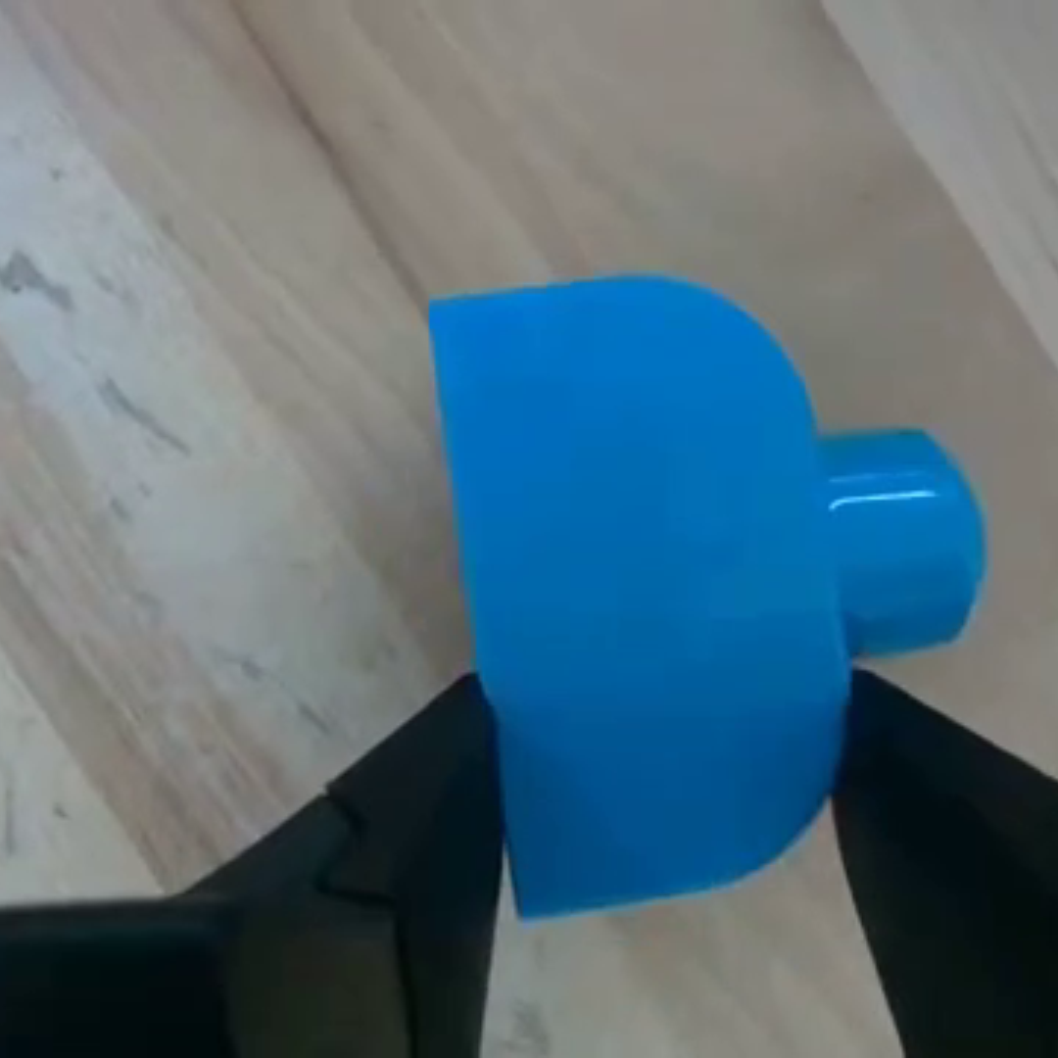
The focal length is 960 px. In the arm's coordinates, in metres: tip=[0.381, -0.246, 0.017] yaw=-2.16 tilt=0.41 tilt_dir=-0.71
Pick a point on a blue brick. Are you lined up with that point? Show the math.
Blue brick: at (645, 574)
Spot straight below the gripper: (665, 704)
Error right in the image ~ -0.004 m
Error up in the image ~ 0.015 m
Image right, in the arm's axes = (cos(yaw), sin(yaw)) = (cos(-2.16), sin(-2.16)) = (-0.556, -0.831)
Image up, in the arm's axes = (-sin(yaw), cos(yaw)) = (0.831, -0.556)
Move = error right * image right + error up * image up = -0.004 * (-0.556, -0.831) + 0.015 * (0.831, -0.556) = (0.015, -0.005) m
Target = tip + move = (0.381, -0.246) + (0.015, -0.005) = (0.396, -0.251) m
Distance to move = sqrt(0.015**2 + (-0.005)**2) = 0.016 m
Lined up (within 0.02 m)? 0.016 < 0.02, so yes
